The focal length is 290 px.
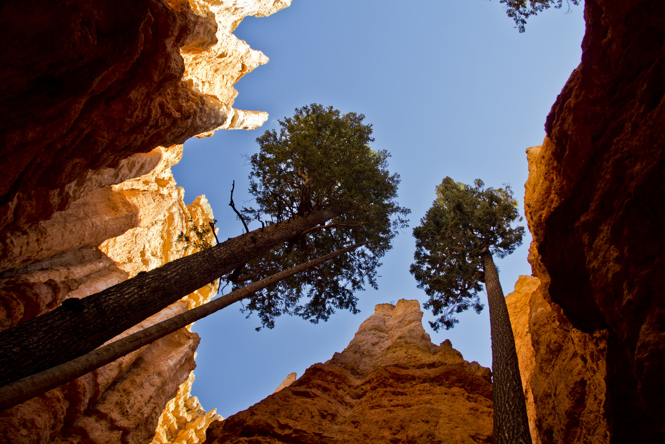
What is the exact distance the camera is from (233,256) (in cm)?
726

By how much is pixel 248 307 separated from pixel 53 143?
8042 millimetres

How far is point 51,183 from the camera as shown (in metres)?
5.71

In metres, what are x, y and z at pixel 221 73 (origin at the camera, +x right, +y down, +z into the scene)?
(-6.46, -8.63, 17.09)

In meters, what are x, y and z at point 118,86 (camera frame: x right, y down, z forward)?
(-3.82, -2.43, 5.26)

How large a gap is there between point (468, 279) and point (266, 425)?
8798 mm

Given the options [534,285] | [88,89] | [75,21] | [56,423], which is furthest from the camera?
[534,285]

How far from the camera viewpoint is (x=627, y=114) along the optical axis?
140 inches

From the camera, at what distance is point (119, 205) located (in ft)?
38.0

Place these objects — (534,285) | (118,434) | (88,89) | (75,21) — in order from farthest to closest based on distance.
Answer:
(534,285) → (118,434) → (88,89) → (75,21)

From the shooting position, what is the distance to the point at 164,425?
16.5m

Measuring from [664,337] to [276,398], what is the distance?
716 cm

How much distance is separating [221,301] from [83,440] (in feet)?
19.6

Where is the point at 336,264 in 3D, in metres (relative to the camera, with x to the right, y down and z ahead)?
(0.17, 1.84, 12.72)

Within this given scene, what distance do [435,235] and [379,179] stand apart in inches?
145

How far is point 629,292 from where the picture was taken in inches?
121

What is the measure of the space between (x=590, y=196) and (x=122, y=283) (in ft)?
24.0

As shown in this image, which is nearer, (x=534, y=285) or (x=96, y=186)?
(x=96, y=186)

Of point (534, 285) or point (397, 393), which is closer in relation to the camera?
point (397, 393)

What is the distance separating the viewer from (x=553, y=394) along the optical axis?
5.55 meters

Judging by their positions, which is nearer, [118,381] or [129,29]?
[129,29]

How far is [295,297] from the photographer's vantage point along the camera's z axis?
12203 mm

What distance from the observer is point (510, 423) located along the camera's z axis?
16.4 ft
